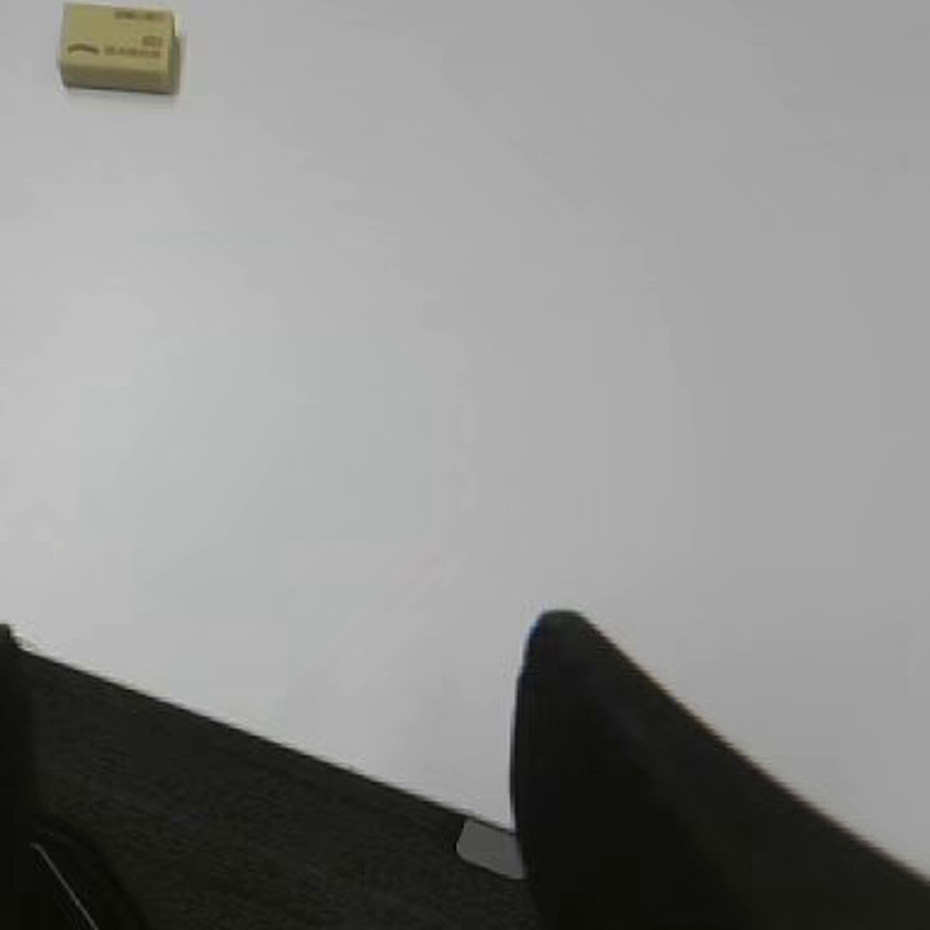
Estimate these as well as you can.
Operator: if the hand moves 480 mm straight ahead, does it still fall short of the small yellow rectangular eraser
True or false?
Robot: false
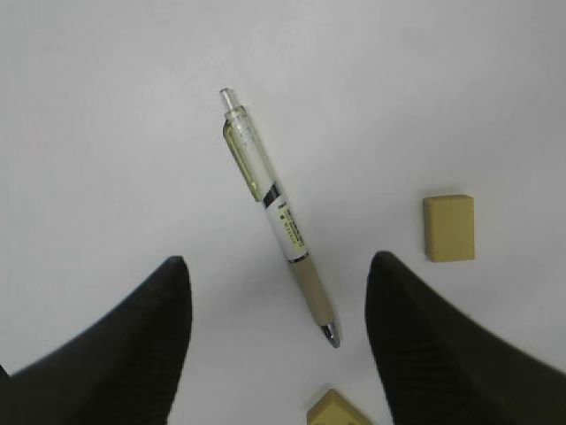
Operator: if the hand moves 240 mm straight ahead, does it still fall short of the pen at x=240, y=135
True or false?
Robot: false
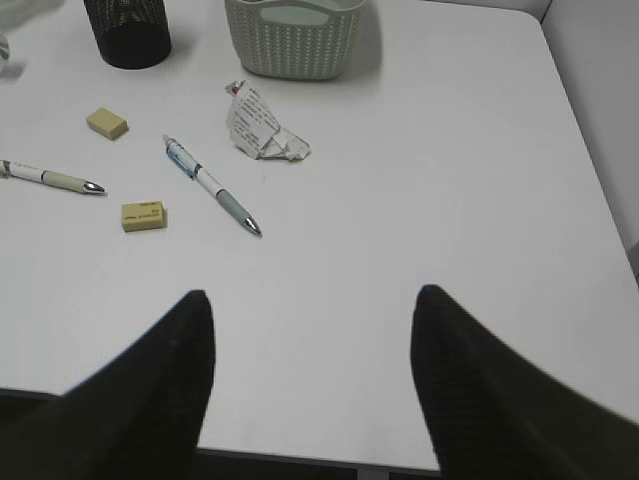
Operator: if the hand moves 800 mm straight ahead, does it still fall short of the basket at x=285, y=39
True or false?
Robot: false
